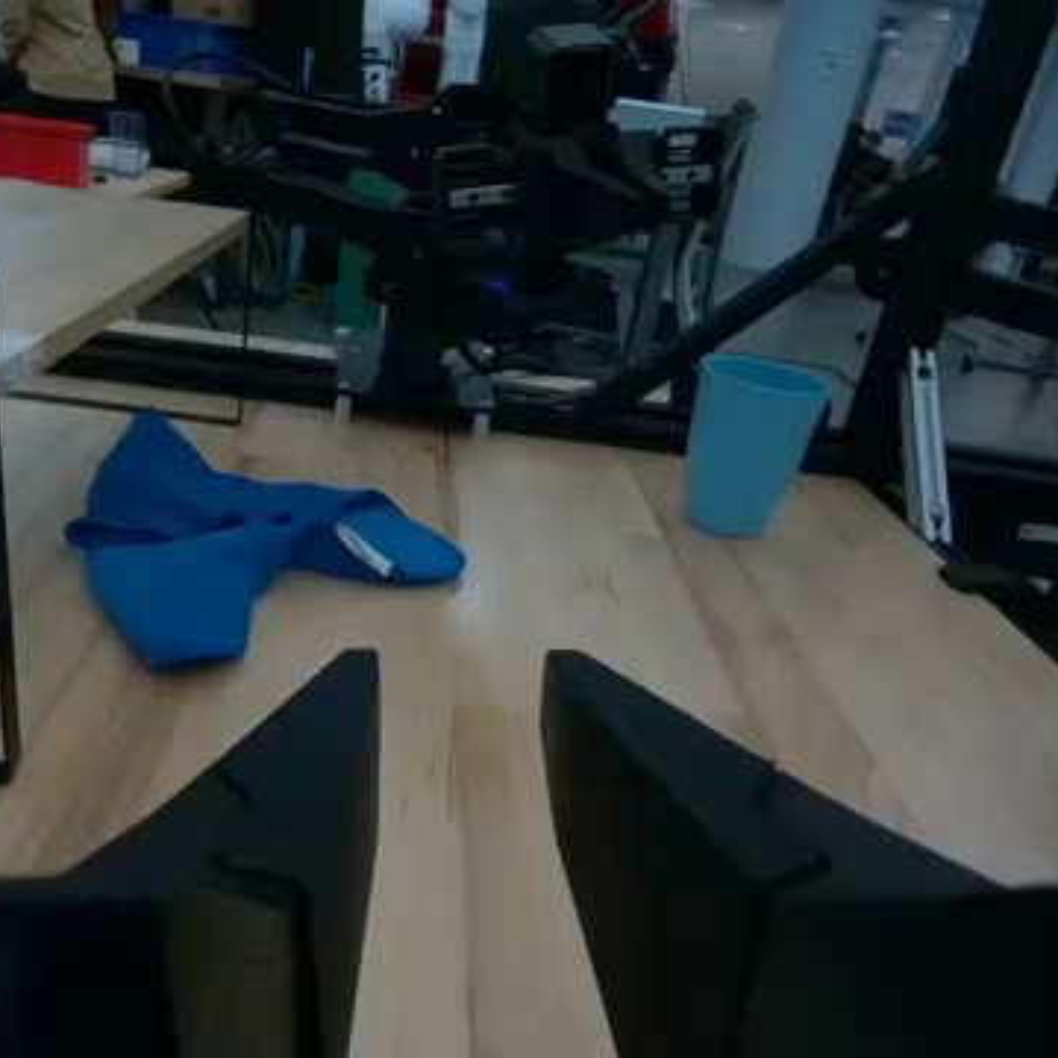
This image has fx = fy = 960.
I need the width of the blue cup located at (759,398). Say it as you would aloud.
Three inches.

what's the real distance the blue cup located at (759,398) to the blue cloth located at (192,533)
Say it as you would aloud.
Fourteen inches.

If I'm looking through this camera, how far away is the blue cloth located at (192,533)? Say it as you would aloud.
Nineteen inches.

How long does the blue cup located at (759,398) measure from end to end? Say it as you would aloud.
Five inches.

